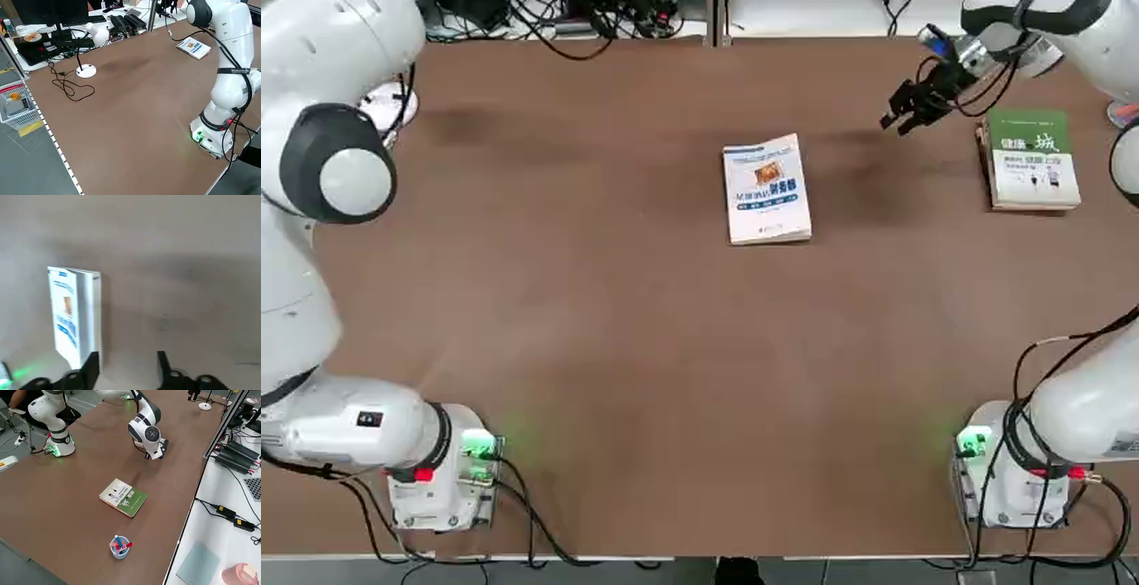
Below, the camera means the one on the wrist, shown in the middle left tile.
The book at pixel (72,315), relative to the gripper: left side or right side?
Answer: From what I can see, left.
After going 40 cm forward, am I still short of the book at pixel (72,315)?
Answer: Nope.
